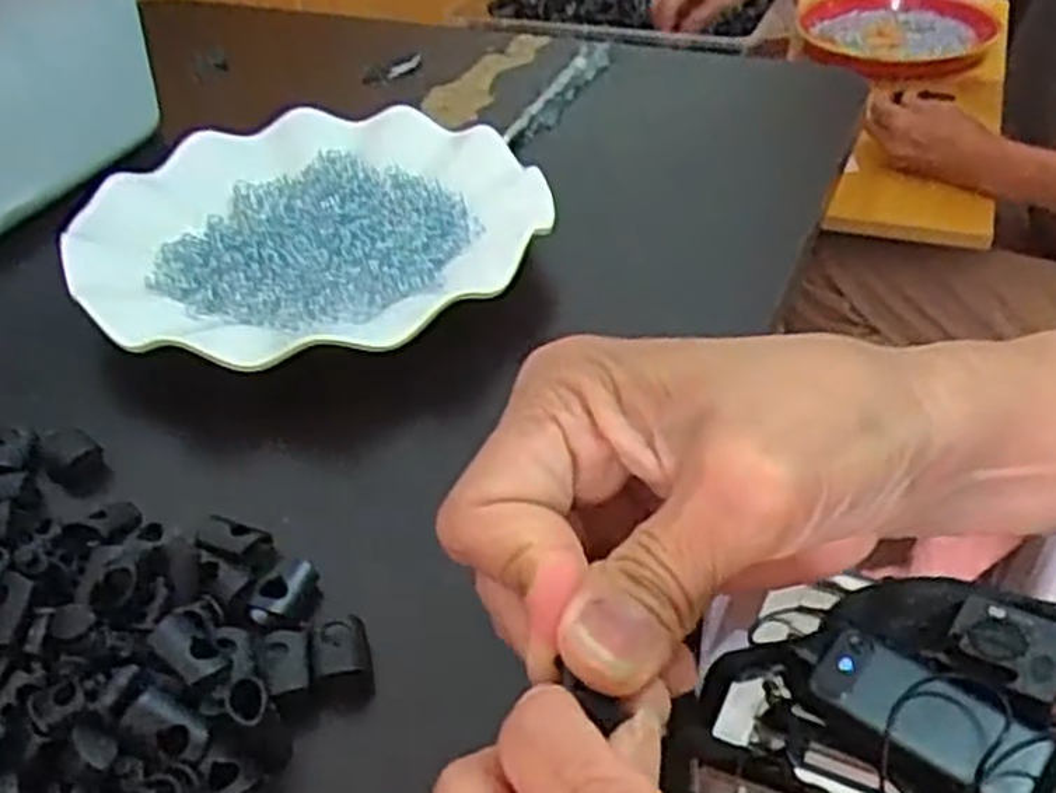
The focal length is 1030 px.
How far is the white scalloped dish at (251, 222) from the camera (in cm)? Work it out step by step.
Opposite edges: (62, 273), (553, 197)
True size ≈ 20.3 cm
Size in the image = √((553 - 62)² + (273 - 197)²) = 497 px
Depth = focal length · true size / size in the image = 1030 · 20.3 / 497 = 42.1 cm
